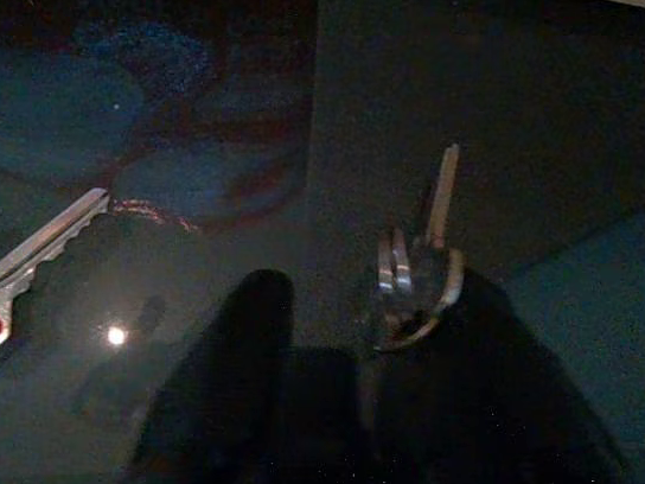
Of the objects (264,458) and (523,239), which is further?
(523,239)

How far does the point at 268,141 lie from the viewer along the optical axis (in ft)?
0.406

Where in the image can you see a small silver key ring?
(419, 279)

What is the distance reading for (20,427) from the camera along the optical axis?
4.17 inches

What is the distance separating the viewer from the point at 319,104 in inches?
4.95

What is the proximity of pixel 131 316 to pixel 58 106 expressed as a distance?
0.186 ft

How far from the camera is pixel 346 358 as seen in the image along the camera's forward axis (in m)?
0.113

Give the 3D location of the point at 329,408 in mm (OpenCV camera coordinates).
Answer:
(1, 35, 101)

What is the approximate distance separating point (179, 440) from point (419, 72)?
106 millimetres

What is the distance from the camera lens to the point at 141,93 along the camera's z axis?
0.123 m

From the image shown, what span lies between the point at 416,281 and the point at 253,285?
3.3cm

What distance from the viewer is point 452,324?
0.085 m

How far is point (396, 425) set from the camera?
0.094m

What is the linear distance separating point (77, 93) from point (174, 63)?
0.085ft

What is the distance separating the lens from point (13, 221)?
0.115 metres

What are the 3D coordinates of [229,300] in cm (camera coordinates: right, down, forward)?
(-1.8, 1.1, 9.3)

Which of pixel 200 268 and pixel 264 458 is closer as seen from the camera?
pixel 264 458
